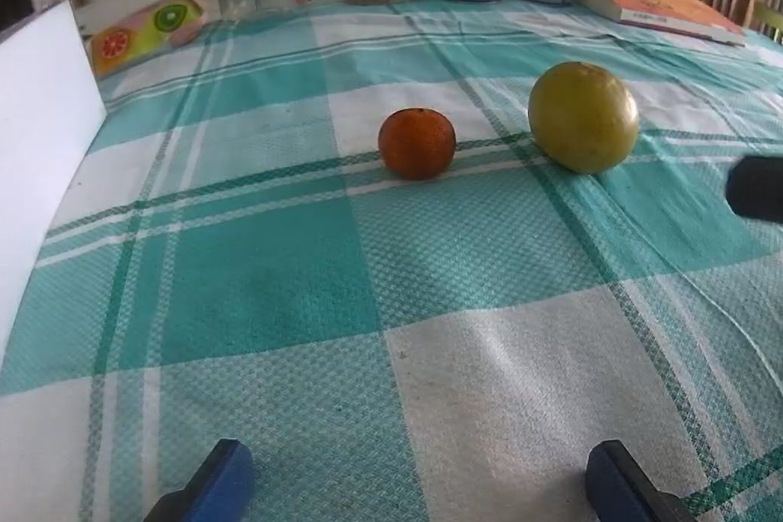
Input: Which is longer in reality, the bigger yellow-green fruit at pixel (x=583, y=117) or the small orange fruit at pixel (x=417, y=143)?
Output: the bigger yellow-green fruit
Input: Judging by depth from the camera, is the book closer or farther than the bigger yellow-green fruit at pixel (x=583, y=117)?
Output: farther
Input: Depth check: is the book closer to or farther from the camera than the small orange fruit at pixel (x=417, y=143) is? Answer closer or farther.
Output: farther
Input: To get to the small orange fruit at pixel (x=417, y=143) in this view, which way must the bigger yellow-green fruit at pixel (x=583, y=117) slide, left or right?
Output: left
